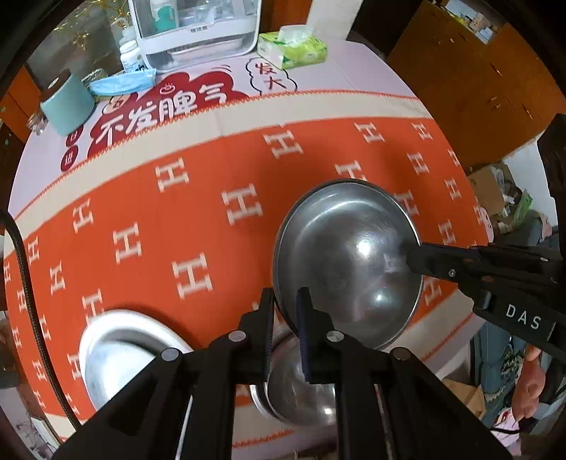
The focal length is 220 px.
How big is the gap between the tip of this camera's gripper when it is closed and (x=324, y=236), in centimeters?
4.7

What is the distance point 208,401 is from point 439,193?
0.464 meters

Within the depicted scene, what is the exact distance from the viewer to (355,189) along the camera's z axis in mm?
137

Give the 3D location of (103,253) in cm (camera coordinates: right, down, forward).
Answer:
(-25.1, 1.9, 23.2)

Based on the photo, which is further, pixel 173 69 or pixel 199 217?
pixel 173 69

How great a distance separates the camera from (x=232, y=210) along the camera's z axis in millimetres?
273

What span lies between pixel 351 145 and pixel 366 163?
0.039m

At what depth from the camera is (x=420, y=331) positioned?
276 millimetres

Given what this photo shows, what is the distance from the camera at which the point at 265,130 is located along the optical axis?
30.9cm

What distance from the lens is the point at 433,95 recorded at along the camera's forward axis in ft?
3.749

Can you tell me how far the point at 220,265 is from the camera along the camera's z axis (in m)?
0.257

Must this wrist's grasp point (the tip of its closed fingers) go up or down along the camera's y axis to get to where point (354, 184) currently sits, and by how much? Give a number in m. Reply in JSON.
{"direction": "up", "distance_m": 0.071}

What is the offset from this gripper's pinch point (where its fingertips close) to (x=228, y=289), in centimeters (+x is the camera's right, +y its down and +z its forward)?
(-6.3, 2.4, 12.1)

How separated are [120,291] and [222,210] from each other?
0.592 ft

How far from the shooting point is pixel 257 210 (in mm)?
278

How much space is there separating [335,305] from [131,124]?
42.3cm

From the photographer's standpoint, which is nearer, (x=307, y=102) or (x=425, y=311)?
(x=425, y=311)

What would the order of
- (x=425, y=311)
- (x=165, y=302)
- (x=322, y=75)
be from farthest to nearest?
(x=322, y=75)
(x=425, y=311)
(x=165, y=302)

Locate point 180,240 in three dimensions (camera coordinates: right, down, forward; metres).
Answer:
(-0.128, 0.001, 0.255)

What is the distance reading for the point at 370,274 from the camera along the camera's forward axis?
0.144m

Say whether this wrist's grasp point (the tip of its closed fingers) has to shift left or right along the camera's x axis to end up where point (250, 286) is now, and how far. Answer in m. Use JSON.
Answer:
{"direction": "left", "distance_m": 0.037}

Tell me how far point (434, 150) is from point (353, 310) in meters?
0.450

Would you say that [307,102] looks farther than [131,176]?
Yes

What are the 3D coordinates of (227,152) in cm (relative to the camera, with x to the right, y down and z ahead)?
(-7.9, -12.7, 29.1)

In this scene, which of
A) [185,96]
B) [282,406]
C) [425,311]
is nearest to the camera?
[282,406]

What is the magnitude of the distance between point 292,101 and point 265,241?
25.9cm

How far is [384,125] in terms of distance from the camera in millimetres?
354
